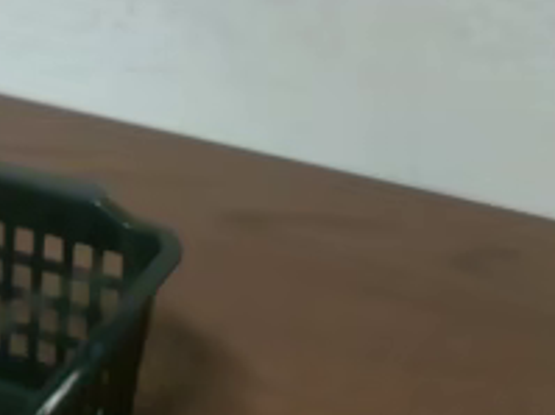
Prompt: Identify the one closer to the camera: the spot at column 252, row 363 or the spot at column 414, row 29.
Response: The spot at column 252, row 363.

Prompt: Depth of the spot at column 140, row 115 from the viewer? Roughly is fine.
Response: 635 millimeters.

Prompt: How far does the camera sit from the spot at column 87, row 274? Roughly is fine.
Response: 348 millimeters.

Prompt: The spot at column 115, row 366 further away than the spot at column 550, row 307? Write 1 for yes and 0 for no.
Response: 0

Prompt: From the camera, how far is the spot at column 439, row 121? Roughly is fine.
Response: 590 millimeters.

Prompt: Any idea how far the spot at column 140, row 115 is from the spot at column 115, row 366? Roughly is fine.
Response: 355 millimeters.

